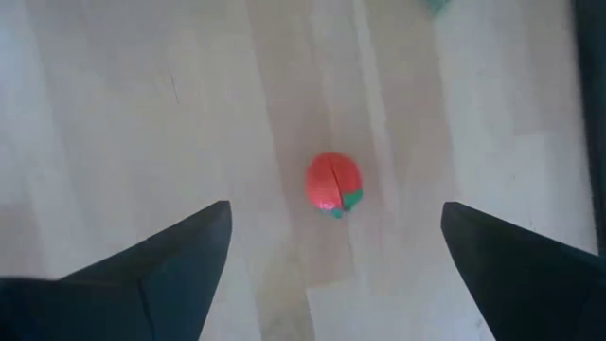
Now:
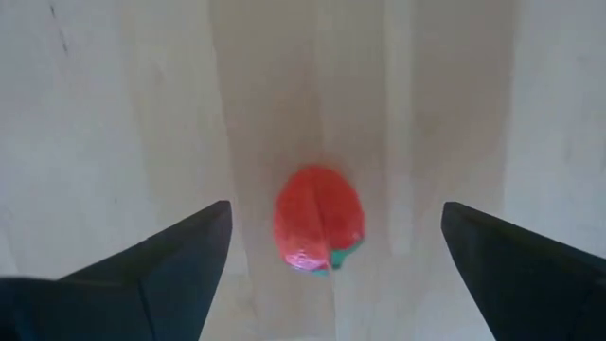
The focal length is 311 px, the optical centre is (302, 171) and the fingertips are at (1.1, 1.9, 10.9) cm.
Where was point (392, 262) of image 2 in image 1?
[388, 219]
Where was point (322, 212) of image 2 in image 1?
[334, 172]
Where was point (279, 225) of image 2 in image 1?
[310, 184]
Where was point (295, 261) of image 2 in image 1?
[321, 204]
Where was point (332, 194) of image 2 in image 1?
[340, 163]
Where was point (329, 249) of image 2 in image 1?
[341, 196]
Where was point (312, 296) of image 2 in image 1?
[336, 244]
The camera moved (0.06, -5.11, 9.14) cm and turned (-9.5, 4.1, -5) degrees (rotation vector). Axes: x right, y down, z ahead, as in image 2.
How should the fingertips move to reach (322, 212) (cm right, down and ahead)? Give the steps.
Same point in image 1: (334, 172)
Lens distortion: small
Without the rotation = (334, 172) rotated by (9.5, -4.1, 5) degrees = (314, 122)
Parallax in y = 122 - 212 = -90 px
Pixels from centre = 122 - 171 = -49 px
Depth = (focal length * move down - pixels from centre * move ahead) / parallax = (311 * (-5.11) - (-49) * 9.14) / (-90) = (-1589.21 - (-447.86)) / (-90) = -1141.35 / (-90) = 12.7 cm
Right of the camera = (x - centre x) * depth / focal length = (322 - 302) * 12.7 / 311 = 0.8 cm
Down from the camera = (y - centre y) * depth / focal length = (212 - 171) * 12.7 / 311 = 1.7 cm
Offset = (right, down, depth) - fingertips = (0.8, 1.7, 12.7) - (1.1, 1.9, 10.9) = (-0.3, -0.2, 1.8) cm
Between the fingers? no
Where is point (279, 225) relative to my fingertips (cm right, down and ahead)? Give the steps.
Same point in image 1: (310, 184)
Lens distortion: small
Without the rotation = (310, 184) rotated by (9.5, -4.1, 5) degrees = (289, 132)
Parallax in y = 132 - 225 = -93 px
Pixels from centre = 132 - 171 = -39 px
Depth = (focal length * move down - pixels from centre * move ahead) / parallax = (311 * (-5.11) - (-39) * 9.14) / (-93) = (-1589.21 - (-356.46)) / (-93) = -1232.75 / (-93) = 13.3 cm
Right of the camera = (x - centre x) * depth / focal length = (279 - 302) * 13.3 / 311 = -1.0 cm
Down from the camera = (y - centre y) * depth / focal length = (225 - 171) * 13.3 / 311 = 2.3 cm
Offset = (right, down, depth) - fingertips = (-1.0, 2.3, 13.3) - (1.1, 1.9, 10.9) = (-2.1, 0.4, 2.4) cm
Between the fingers? no
